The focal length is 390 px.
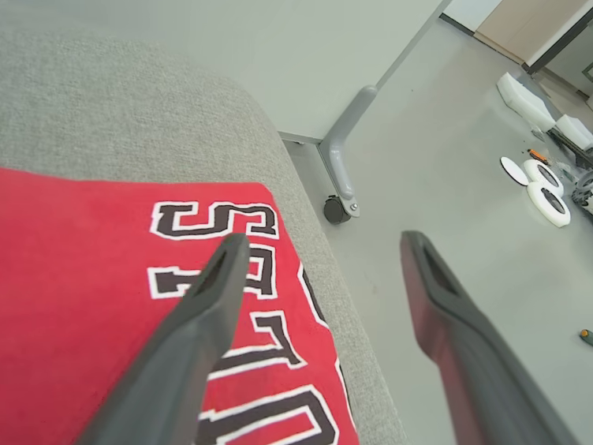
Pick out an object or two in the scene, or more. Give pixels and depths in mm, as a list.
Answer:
- floor (475, 167): 1561 mm

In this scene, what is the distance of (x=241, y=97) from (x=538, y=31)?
3.878 meters

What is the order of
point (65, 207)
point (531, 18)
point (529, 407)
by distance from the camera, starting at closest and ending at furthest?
point (529, 407) < point (65, 207) < point (531, 18)

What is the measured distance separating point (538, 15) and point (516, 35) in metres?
0.208

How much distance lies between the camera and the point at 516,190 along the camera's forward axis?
1.613 m

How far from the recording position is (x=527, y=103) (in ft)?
7.494

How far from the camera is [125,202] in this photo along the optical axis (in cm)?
15.6

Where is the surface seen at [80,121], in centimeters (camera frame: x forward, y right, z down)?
(20.2, -11.2, -5.3)

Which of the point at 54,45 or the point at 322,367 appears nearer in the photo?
the point at 322,367

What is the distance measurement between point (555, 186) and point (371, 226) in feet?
4.079

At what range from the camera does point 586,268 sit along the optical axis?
1.475m

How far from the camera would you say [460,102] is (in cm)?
195.3

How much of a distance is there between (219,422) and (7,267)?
0.079m

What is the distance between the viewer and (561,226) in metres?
1.584

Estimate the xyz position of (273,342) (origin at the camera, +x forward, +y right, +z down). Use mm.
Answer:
(153, -9, 47)

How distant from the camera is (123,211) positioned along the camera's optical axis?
152mm

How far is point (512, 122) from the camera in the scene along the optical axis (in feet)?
7.152

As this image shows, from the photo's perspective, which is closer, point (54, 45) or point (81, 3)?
point (54, 45)
